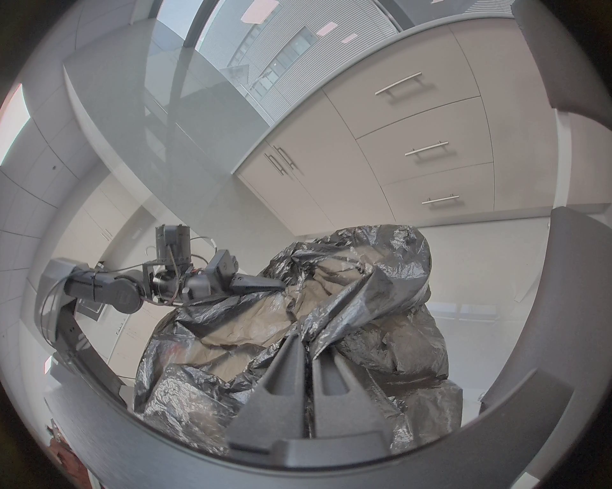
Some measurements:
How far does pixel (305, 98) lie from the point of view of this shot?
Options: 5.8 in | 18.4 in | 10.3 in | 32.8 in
18.4 in
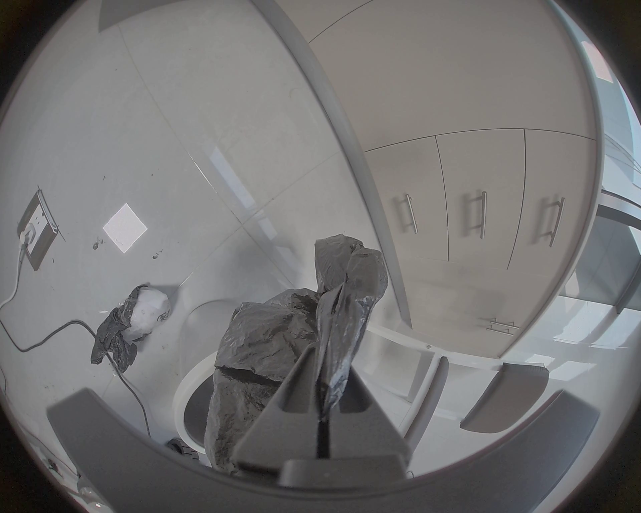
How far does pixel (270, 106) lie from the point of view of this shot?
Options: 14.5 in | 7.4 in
14.5 in
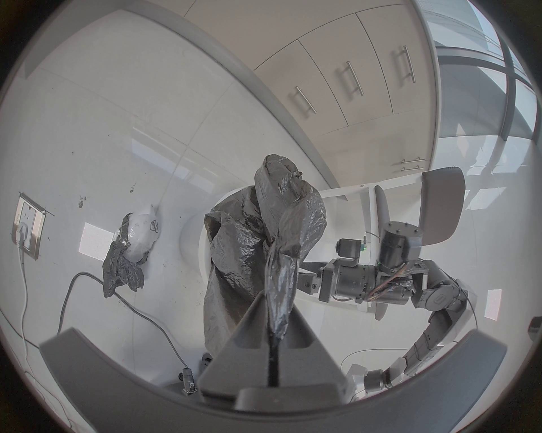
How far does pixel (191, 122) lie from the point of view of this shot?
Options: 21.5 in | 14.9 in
14.9 in
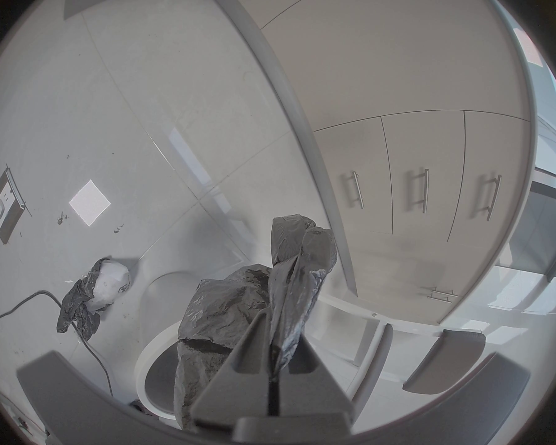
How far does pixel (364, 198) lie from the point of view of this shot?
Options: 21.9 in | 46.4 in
21.9 in
